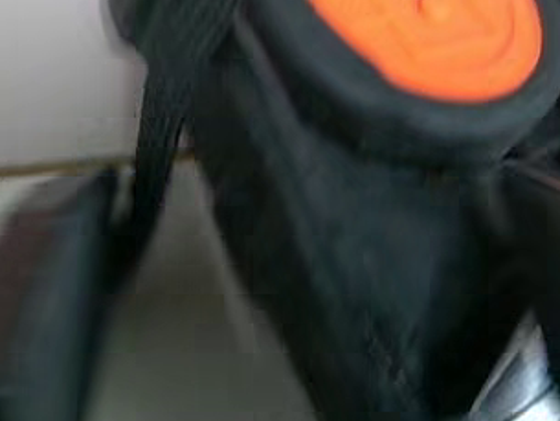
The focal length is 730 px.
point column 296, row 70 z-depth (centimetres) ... 9
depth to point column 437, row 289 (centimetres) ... 10
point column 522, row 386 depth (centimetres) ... 9
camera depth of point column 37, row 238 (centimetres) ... 8
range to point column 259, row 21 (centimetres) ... 10
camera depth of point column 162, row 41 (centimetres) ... 10
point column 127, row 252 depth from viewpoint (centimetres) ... 10
